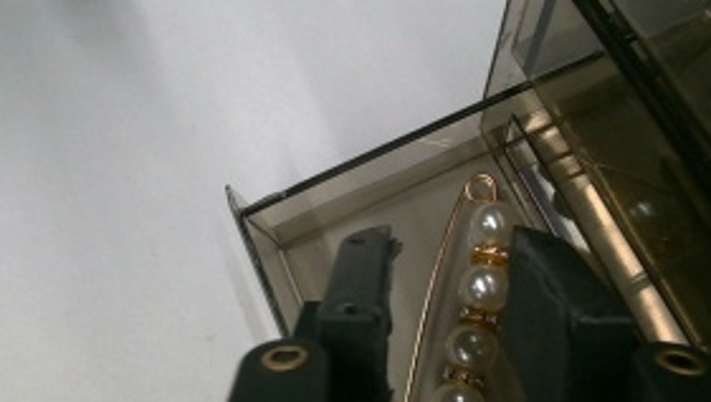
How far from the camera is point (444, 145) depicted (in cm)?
13.7

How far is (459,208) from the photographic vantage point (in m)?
0.14

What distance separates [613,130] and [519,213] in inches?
1.98

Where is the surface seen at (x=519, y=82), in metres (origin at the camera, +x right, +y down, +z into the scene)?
(0.035, -0.025, 0.117)

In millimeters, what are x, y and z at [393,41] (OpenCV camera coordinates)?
(11, -47, 163)

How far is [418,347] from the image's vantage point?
12.9cm

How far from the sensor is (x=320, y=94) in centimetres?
15.9

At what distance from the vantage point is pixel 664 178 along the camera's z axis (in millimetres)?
82

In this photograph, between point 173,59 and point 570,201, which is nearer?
point 570,201

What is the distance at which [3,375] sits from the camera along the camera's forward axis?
14.0cm

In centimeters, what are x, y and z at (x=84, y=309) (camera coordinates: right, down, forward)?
(-6.9, 2.8, 14.4)

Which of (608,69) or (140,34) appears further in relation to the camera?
(140,34)

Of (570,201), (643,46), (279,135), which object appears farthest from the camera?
(279,135)

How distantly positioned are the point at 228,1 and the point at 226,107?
37mm

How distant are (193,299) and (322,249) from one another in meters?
0.04

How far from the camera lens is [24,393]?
0.453ft

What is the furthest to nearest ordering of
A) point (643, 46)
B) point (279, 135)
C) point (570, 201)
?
point (279, 135) → point (570, 201) → point (643, 46)

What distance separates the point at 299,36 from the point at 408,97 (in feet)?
0.13

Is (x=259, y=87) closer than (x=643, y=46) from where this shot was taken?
No

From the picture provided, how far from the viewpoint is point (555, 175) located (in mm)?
138

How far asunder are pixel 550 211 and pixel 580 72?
0.170 ft

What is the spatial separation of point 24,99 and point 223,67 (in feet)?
0.20

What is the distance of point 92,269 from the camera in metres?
0.15
